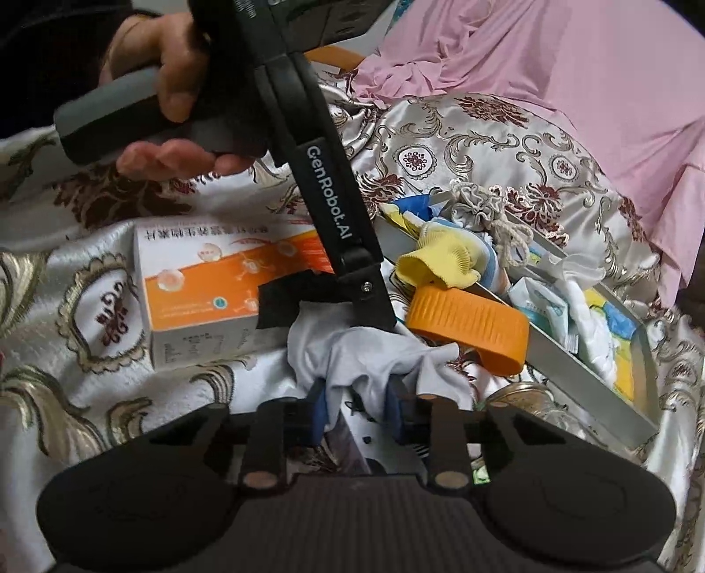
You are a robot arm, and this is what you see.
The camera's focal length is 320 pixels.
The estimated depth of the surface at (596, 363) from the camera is 23.2 cm.
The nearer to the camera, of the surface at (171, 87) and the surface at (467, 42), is the surface at (171, 87).
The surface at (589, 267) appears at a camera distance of 24.5 cm.
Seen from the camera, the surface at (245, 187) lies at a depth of 28.1 cm.
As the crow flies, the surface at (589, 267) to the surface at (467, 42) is 93.8 cm.
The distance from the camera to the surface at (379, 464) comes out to 13.9 cm.
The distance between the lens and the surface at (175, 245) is 15.3 cm.
